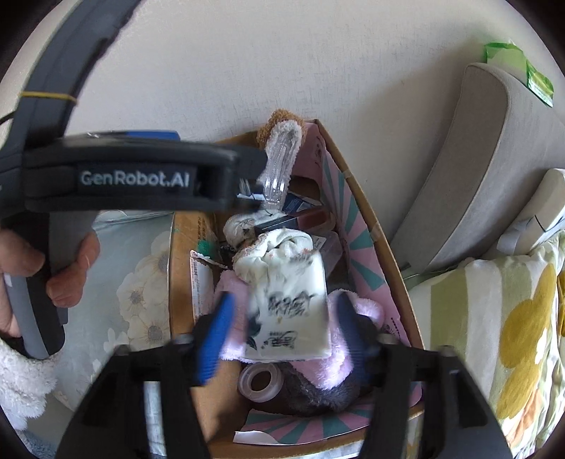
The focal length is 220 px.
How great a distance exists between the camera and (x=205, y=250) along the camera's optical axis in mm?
205

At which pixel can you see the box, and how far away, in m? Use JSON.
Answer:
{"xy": [180, 254], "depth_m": 0.165}

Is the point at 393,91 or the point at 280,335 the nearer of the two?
the point at 280,335

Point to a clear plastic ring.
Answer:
(260, 383)

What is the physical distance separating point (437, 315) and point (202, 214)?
39.2 cm

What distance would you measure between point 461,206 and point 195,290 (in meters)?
0.404

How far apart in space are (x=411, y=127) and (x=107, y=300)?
0.581 m

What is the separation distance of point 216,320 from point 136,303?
0.787ft

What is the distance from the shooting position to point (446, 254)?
0.323 metres

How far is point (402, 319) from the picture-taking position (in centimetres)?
11.8

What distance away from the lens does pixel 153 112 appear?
197 mm

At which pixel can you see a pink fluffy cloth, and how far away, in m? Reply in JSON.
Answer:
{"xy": [335, 367], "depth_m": 0.115}

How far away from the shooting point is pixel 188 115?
0.216m

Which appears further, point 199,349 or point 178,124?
point 178,124

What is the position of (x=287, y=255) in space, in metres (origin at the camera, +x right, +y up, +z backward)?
(0.003, -0.013, -0.162)

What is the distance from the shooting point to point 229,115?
232mm

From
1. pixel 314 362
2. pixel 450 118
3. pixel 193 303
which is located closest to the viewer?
pixel 314 362

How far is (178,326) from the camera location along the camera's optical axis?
13.0 cm

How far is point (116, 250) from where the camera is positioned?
0.297m

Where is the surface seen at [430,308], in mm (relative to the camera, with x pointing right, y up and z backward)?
(261, -125, -303)
